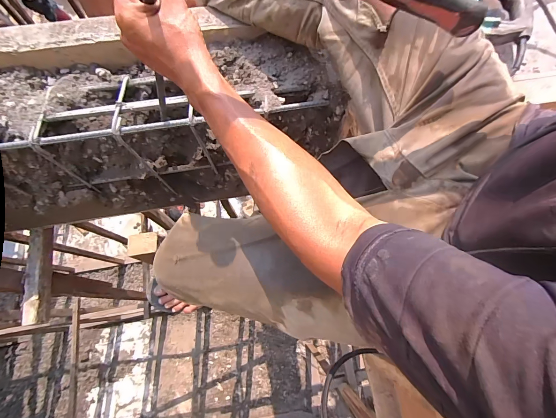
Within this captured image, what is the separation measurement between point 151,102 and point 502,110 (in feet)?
1.977

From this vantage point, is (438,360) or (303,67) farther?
(303,67)

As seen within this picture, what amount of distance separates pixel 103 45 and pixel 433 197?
0.675 metres

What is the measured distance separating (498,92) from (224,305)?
18.23 inches

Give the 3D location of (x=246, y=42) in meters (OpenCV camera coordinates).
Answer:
(-0.067, -0.359, 0.618)

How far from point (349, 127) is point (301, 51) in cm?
19.2

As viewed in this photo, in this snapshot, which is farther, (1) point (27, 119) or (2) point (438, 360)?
(1) point (27, 119)

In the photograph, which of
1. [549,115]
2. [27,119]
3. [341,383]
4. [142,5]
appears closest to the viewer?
[142,5]

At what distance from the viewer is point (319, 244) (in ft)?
0.783

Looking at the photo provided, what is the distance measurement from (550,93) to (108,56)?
0.893 metres

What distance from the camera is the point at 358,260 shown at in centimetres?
20.5

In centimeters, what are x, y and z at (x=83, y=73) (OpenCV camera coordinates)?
(-41.0, -28.5, 60.2)

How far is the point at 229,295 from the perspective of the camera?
1.204ft

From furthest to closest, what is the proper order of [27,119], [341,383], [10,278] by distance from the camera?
1. [341,383]
2. [10,278]
3. [27,119]

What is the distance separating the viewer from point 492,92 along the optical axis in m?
0.387

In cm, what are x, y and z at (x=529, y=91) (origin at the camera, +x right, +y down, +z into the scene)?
(49.1, -22.9, 56.0)

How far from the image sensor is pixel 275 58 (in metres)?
0.608

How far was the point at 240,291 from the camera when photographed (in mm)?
360

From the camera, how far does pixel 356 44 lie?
445 millimetres

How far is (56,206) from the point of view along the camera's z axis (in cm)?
76.4

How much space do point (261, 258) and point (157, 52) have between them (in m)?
0.262

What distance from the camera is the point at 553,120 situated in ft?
1.144

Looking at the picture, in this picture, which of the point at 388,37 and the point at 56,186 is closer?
the point at 388,37
